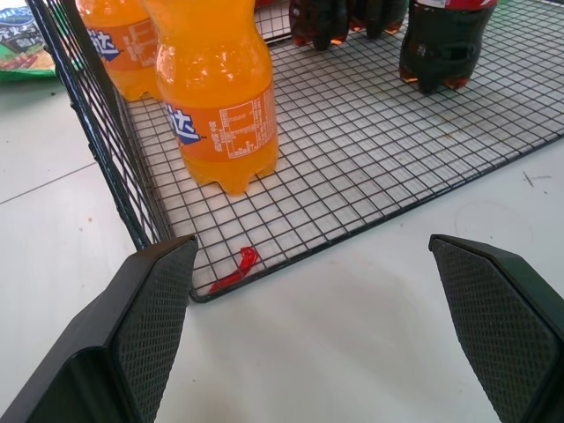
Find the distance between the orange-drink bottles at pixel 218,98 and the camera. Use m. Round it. 0.17 m from the camera.
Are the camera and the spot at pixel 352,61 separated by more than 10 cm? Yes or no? Yes.
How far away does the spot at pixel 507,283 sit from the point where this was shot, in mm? About 70 mm.
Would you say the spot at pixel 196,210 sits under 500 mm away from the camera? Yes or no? Yes.
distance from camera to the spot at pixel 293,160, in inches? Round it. Its depth is about 9 in.
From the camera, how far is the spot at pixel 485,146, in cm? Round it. Close to 23 cm.
